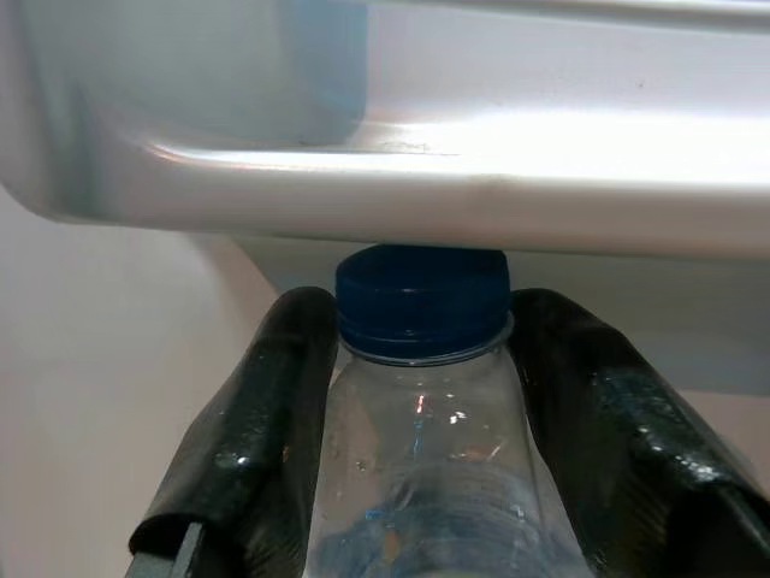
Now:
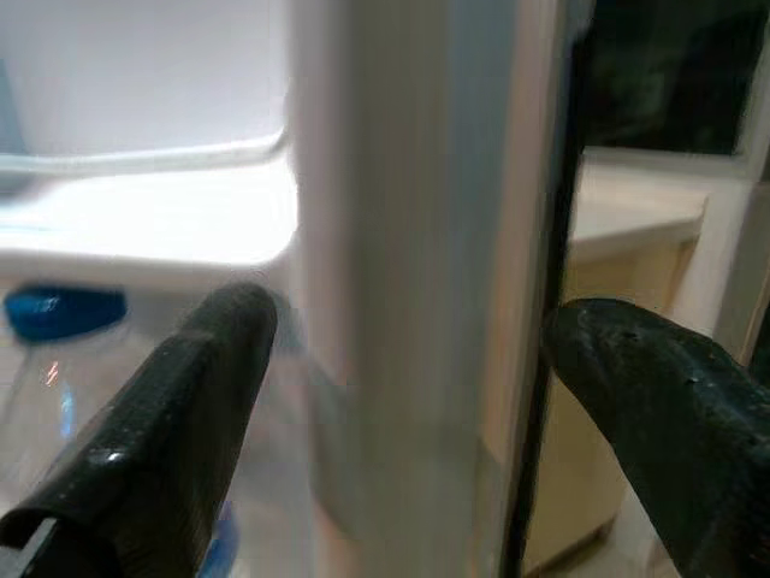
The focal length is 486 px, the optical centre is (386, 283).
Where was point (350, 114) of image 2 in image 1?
out of view
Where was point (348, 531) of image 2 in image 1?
out of view
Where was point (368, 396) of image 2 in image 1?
out of view
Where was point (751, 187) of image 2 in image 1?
out of view
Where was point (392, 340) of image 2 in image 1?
out of view
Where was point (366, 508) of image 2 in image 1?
out of view
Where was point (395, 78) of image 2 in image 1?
out of view
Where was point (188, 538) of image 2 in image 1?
on the gripper
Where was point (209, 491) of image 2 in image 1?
on the gripper
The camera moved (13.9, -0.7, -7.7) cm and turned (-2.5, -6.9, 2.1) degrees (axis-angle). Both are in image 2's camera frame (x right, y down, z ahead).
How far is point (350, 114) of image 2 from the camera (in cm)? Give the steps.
Same point in image 1: out of view, so can't triangulate
Depth ≈ 9.1 cm
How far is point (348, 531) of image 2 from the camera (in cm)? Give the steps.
Same point in image 1: out of view, so can't triangulate
Depth ≈ 12.2 cm
